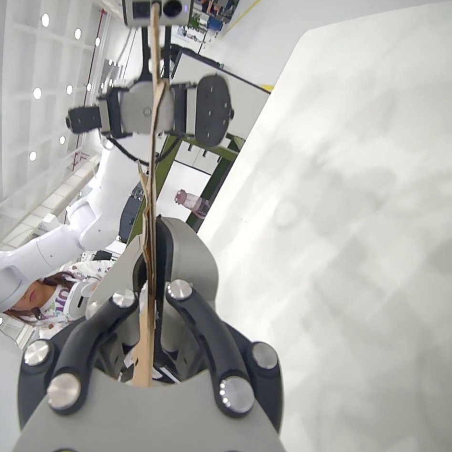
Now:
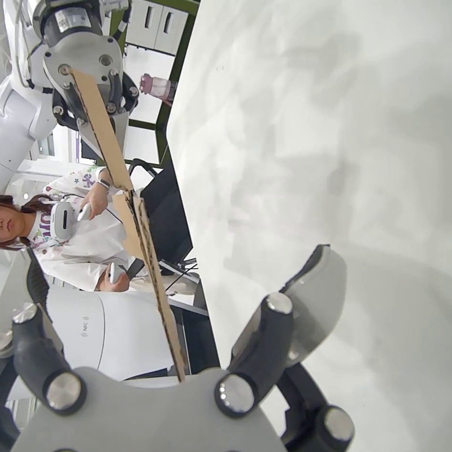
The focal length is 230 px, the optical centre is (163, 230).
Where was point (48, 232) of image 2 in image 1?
[61, 307]
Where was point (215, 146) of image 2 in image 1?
[232, 281]
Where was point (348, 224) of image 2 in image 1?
[338, 413]
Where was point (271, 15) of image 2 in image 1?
[289, 202]
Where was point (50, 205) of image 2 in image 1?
[71, 282]
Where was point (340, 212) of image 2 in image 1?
[333, 399]
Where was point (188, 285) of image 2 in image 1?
hidden
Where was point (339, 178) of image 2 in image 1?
[333, 366]
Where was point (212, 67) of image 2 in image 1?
[238, 215]
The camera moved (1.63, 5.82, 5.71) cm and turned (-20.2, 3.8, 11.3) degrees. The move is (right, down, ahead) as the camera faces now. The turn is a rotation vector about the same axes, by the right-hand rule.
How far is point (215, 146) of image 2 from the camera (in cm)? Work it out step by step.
In image 1: (232, 281)
Lens distortion: small
With the camera's turn undone = (232, 281) rotated by (20.2, -3.8, -11.3) degrees = (216, 187)
Shift in y = 187 - 146 = 41 px
Pixels from centre = 187 - 230 = -43 px
Depth = (focal length * move down - pixels from centre * move ahead) / shift = (230 * 5.82 - (-43) * 5.71) / 41 = (1338.6 - (-245.53)) / 41 = 1584.13 / 41 = 38.6 cm
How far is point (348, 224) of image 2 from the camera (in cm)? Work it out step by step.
In image 1: (338, 413)
Lens distortion: too large to triangulate
Depth by eye: about 16.7 cm
